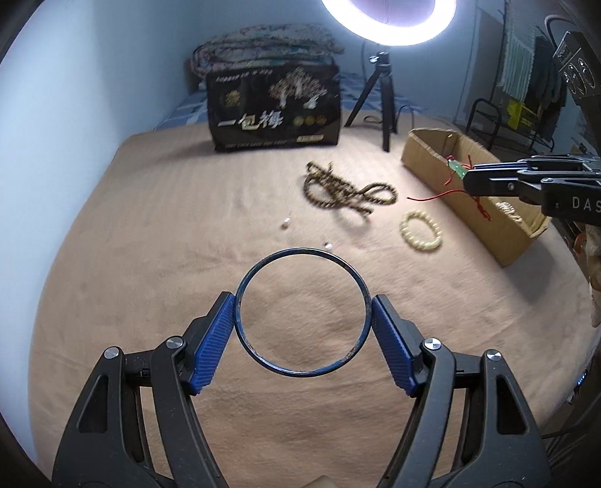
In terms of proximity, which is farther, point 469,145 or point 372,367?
point 469,145

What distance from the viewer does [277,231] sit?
25.9 centimetres

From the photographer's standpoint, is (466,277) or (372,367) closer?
(372,367)

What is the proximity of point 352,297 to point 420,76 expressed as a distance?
6.791 ft

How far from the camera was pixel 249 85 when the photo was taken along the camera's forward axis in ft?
1.059

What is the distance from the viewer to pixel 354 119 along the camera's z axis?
1.681ft

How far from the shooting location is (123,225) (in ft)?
0.856

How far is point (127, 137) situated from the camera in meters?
0.444

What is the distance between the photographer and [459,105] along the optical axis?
5.079 feet

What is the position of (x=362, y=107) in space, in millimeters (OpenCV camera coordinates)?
(200, -435, 636)

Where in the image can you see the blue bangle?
(302, 311)

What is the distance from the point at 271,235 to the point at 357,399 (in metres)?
0.186

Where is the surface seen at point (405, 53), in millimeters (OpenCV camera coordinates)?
(817, -1473, 1207)

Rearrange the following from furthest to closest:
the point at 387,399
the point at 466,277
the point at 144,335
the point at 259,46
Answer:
the point at 259,46 → the point at 466,277 → the point at 144,335 → the point at 387,399

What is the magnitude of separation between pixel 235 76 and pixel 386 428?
1.626ft

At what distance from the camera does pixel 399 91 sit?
148.4 cm

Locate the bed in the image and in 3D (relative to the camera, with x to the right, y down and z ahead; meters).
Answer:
(156, 240), at (-0.175, -0.003, 0.246)

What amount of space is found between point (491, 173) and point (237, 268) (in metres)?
0.232

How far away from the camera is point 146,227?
10.22 inches
